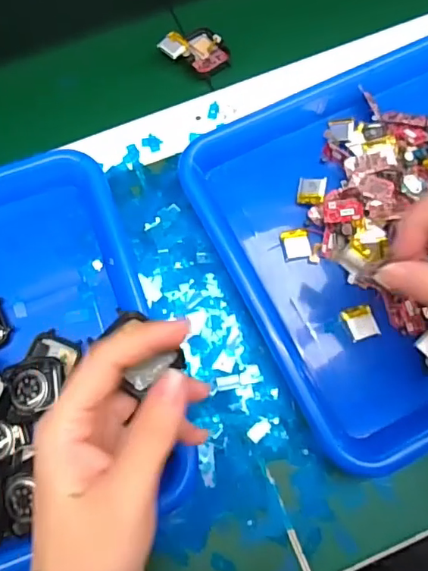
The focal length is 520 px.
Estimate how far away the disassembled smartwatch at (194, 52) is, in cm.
43.6
